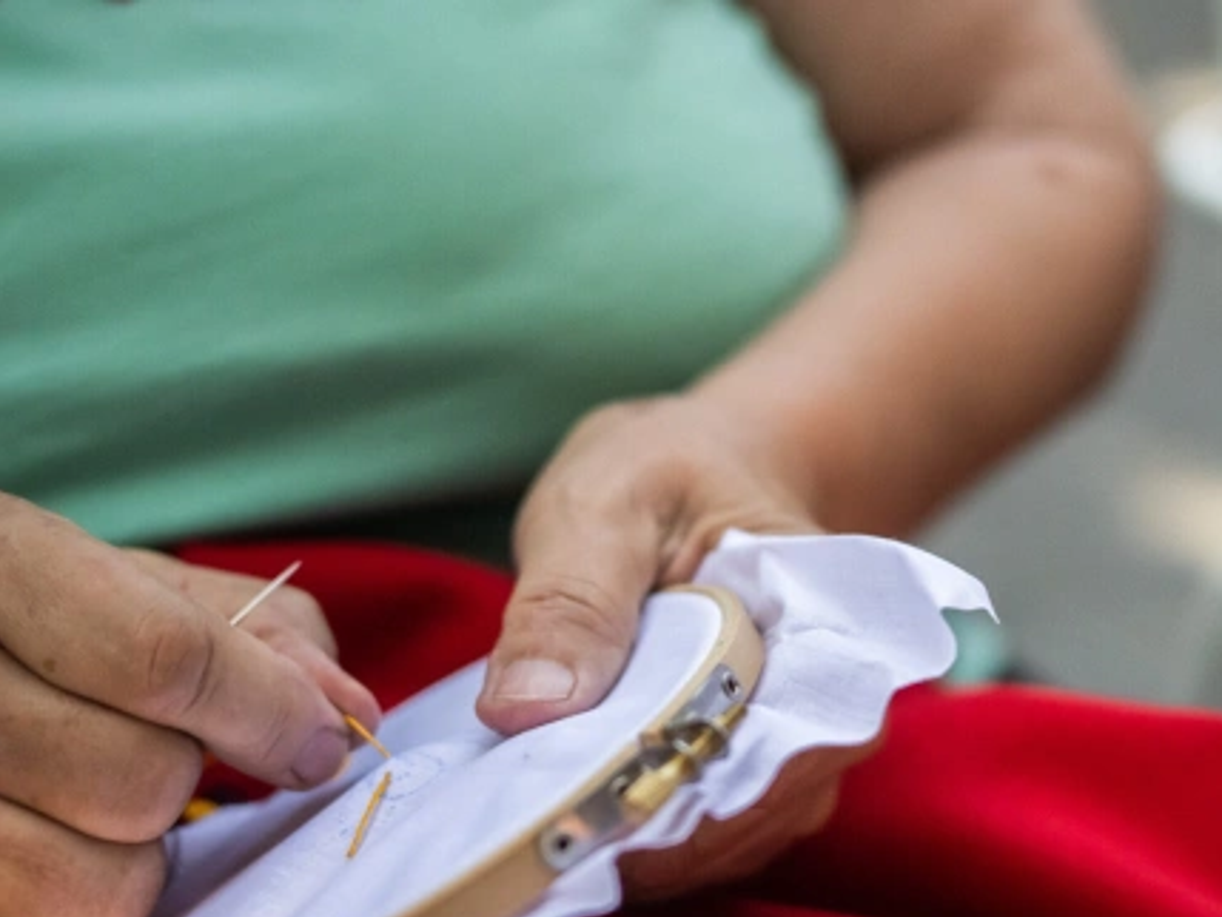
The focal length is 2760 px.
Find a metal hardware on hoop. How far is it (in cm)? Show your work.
Location: (650, 773)
Opposite edges: (548, 867), (742, 687)
Apparent span = √((742 − 548)² + (867 − 687)²) = 265 px
Physical span ≈ 4.6 cm
Distance from the camera = focal length × physical span / apparent span = 2760 × 4.6 / 265 = 47.9 cm
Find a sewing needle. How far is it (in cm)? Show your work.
Location: (266, 596)
Opposite edges: (263, 588), (385, 758)
Apparent span = √((385 − 263)² + (758 − 588)²) = 209 px
Physical span ≈ 4.2 cm
Distance from the camera = focal length × physical span / apparent span = 2760 × 4.2 / 209 = 55.5 cm
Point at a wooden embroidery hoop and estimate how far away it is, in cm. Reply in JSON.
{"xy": [477, 887], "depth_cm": 46.2}
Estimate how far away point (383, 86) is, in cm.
65.3
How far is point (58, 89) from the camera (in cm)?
62.9
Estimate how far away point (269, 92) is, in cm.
64.3
